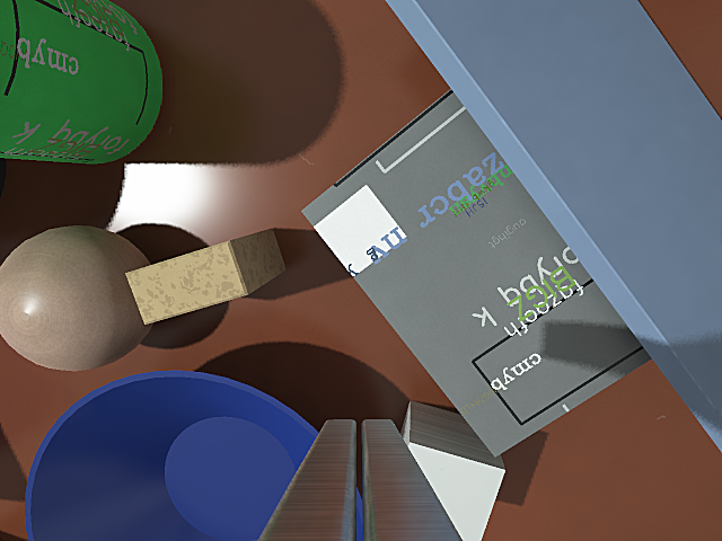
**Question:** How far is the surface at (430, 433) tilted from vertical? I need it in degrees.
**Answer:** Approx. 0 deg.

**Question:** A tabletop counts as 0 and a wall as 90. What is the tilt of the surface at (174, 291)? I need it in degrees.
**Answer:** Approx. 0 deg.

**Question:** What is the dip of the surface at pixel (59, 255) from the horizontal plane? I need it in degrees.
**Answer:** Approx. 49 deg.

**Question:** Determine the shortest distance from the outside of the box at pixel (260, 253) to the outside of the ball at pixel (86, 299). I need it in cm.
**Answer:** Approx. 0.7 cm.

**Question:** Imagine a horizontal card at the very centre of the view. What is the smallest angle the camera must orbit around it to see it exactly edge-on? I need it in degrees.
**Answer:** Approx. 78 deg.

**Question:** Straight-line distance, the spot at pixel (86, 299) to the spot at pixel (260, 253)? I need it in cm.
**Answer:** Approx. 6.1 cm.

